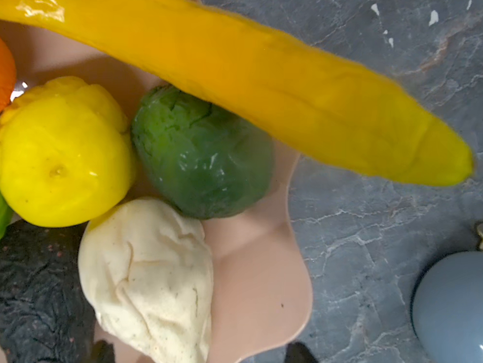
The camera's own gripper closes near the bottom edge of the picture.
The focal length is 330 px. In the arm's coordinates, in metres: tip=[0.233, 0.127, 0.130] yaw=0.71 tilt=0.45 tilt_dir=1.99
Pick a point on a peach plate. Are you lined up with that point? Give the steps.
Peach plate: pixel (259, 281)
Going straight down, the gripper lands at: (182, 289)
Offset right in the image ≈ 0.043 m
Offset up in the image ≈ -0.009 m (as if seen from straight overhead; perspective puts the point's pixel above the landing spot)
Image right, in the arm's axes = (cos(yaw), sin(yaw)) = (cos(0.71), sin(0.71)) = (0.758, 0.652)
Image up, in the arm's axes = (-sin(yaw), cos(yaw)) = (-0.652, 0.758)
Move = offset right * image right + offset up * image up = 0.043 * (0.758, 0.652) + (-0.009) * (-0.652, 0.758) = (0.038, 0.021) m
Goal = tip + move = (0.233, 0.127) + (0.038, 0.021) = (0.271, 0.148) m
Length of the move = sqrt(0.038^2 + 0.021^2) = 0.043 m
Lined up (within 0.02 m)? 0.043 >= 0.02, so no
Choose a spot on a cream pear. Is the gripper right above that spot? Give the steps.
Cream pear: pixel (154, 281)
Going straight down, the gripper lands at: (182, 289)
Offset right in the image ≈ -0.012 m
Offset up in the image ≈ 0.004 m
Image right, in the arm's axes = (cos(yaw), sin(yaw)) = (cos(0.71), sin(0.71)) = (0.758, 0.652)
Image up, in the arm's axes = (-sin(yaw), cos(yaw)) = (-0.652, 0.758)
Move = offset right * image right + offset up * image up = -0.012 * (0.758, 0.652) + 0.004 * (-0.652, 0.758) = (-0.012, -0.005) m
Goal = tip + move = (0.233, 0.127) + (-0.012, -0.005) = (0.221, 0.122) m
Length of the move = sqrt((-0.012)^2 + (-0.005)^2) = 0.013 m
Lined up (within 0.02 m)? 0.013 < 0.02, so yes
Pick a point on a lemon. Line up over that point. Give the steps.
Lemon: pixel (62, 152)
Going straight down, the gripper lands at: (182, 289)
Offset right in the image ≈ -0.050 m
Offset up in the image ≈ 0.055 m
Image right, in the arm's axes = (cos(yaw), sin(yaw)) = (cos(0.71), sin(0.71)) = (0.758, 0.652)
Image up, in the arm's axes = (-sin(yaw), cos(yaw)) = (-0.652, 0.758)
Move = offset right * image right + offset up * image up = -0.050 * (0.758, 0.652) + 0.055 * (-0.652, 0.758) = (-0.074, 0.009) m
Goal = tip + move = (0.233, 0.127) + (-0.074, 0.009) = (0.159, 0.136) m
Length of the move = sqrt((-0.074)^2 + 0.009^2) = 0.075 m
Lined up before the move (within 0.02 m)? 0.075 >= 0.02, so no
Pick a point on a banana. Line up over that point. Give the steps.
Banana: pixel (158, 43)
Going straight down, the gripper lands at: (182, 289)
Offset right in the image ≈ -0.010 m
Offset up in the image ≈ 0.093 m
Image right, in the arm's axes = (cos(yaw), sin(yaw)) = (cos(0.71), sin(0.71)) = (0.758, 0.652)
Image up, in the arm's axes = (-sin(yaw), cos(yaw)) = (-0.652, 0.758)
Move = offset right * image right + offset up * image up = -0.010 * (0.758, 0.652) + 0.093 * (-0.652, 0.758) = (-0.068, 0.064) m
Goal = tip + move = (0.233, 0.127) + (-0.068, 0.064) = (0.165, 0.191) m
Length of the move = sqrt((-0.068)^2 + 0.064^2) = 0.093 m
Lined up before the move (within 0.02 m)? 0.093 >= 0.02, so no
